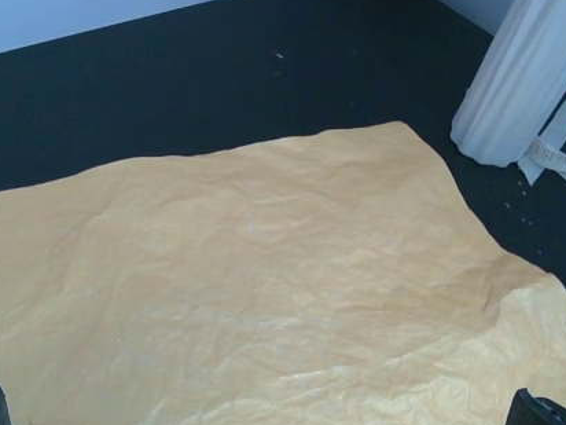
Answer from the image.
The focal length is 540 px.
Next: the point at [412, 333] or the point at [187, 19], which is closer to the camera?
Answer:
point at [412, 333]
The point at [117, 193] or the point at [111, 373]: which one is nearer the camera?
Answer:
point at [111, 373]
Would you say the point at [476, 264] is behind the point at [253, 70], depth-wise, from the camera's view? Answer yes or no.
Answer:
no
For this image, determine the depth of the point at [157, 146]. (Unit: inches) Just the number.
Answer:
20.4
How far is the point at [412, 333] located from the point at [111, 373], in inches? Just the number.
Answer:
8.9
